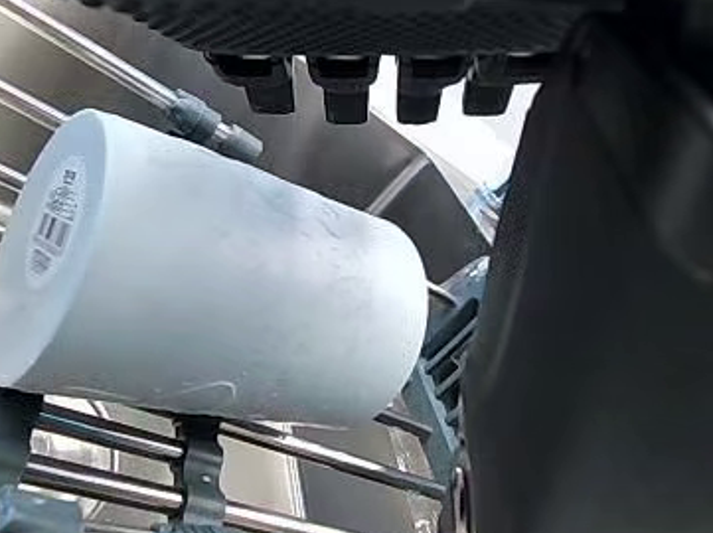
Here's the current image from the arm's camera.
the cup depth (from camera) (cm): 14.3
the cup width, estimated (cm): 6.9
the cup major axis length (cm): 12.5
